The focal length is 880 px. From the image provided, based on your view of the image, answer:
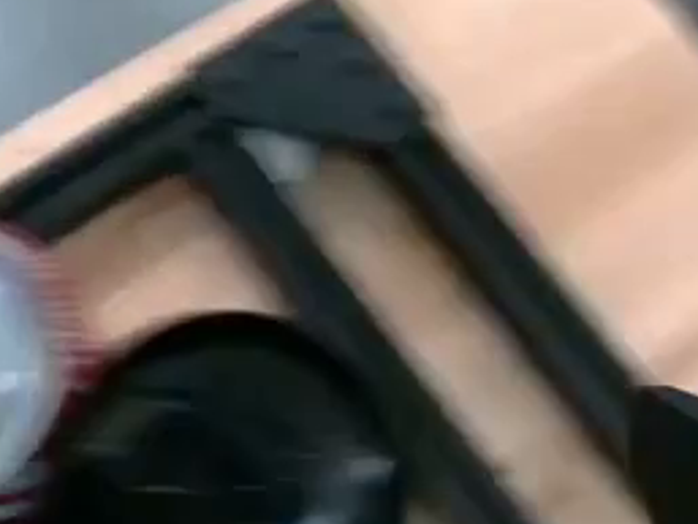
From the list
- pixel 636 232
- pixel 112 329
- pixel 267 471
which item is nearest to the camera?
pixel 267 471

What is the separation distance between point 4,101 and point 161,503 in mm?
1185

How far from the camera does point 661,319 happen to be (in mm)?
298

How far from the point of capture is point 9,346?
154 mm

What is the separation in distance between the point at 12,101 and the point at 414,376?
1065 mm

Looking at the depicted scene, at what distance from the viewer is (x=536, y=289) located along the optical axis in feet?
0.944

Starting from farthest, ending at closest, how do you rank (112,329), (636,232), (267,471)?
(636,232), (112,329), (267,471)

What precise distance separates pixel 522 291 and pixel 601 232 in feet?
0.130

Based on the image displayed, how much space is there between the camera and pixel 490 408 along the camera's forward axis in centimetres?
28.7

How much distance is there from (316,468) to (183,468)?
19 mm

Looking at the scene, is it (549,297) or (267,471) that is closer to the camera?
(267,471)

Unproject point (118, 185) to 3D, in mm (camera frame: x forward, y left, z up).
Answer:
(281, 75, 25)

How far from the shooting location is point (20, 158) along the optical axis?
27.9 cm

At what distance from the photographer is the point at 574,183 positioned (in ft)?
1.023

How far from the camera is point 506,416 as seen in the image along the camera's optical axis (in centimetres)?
28.7

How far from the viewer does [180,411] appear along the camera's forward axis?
12.4 cm

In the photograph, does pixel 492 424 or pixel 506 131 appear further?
pixel 506 131

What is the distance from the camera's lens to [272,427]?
12.6cm

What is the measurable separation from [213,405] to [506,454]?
17.7 centimetres

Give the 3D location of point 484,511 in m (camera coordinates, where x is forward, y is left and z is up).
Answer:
(0.269, -0.040, -0.075)

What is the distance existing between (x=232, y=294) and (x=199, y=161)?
45 mm

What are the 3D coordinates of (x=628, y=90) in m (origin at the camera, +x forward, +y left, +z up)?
(0.329, -0.099, 0.061)
